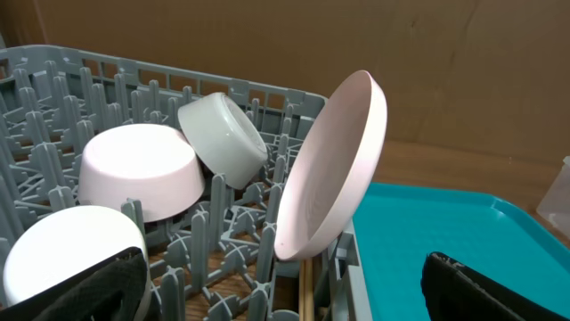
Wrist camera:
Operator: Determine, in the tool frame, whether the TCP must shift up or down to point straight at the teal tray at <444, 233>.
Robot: Down.
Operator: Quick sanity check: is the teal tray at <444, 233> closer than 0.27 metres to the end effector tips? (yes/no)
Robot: No.
